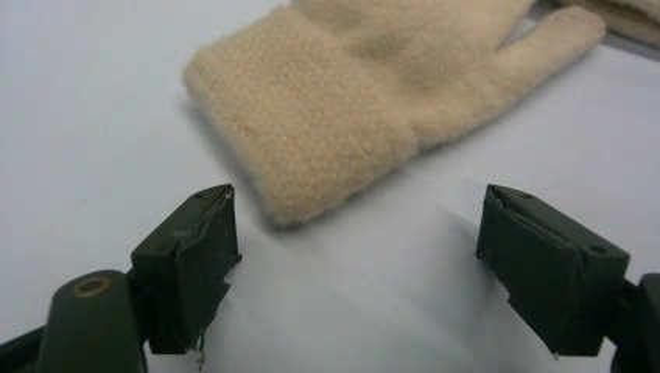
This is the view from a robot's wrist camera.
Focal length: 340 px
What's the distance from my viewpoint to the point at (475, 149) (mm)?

Roughly 127 mm

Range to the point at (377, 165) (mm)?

Roughly 106 mm

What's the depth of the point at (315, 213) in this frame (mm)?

Roughly 105 mm

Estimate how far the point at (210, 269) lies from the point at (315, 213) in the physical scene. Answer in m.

Roughly 0.039 m

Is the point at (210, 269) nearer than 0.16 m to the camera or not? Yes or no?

Yes

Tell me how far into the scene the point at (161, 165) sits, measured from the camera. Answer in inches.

Roughly 5.0 in

